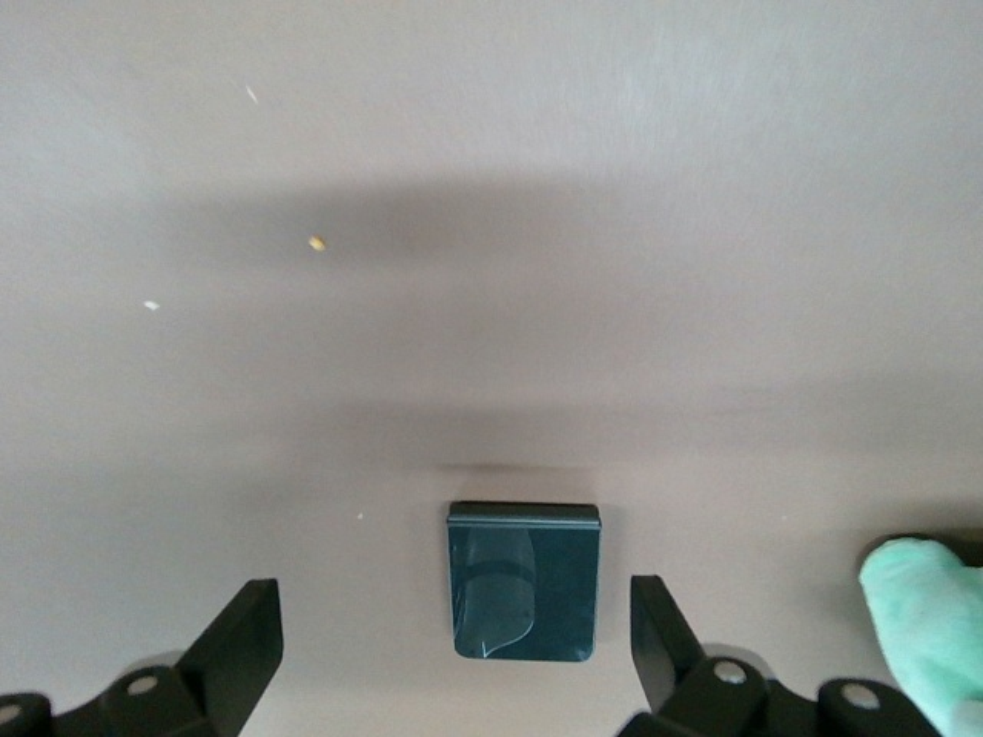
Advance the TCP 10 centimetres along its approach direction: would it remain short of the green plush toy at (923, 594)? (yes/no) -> no
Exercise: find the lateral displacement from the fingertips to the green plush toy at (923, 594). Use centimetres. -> 18.4 centimetres to the right
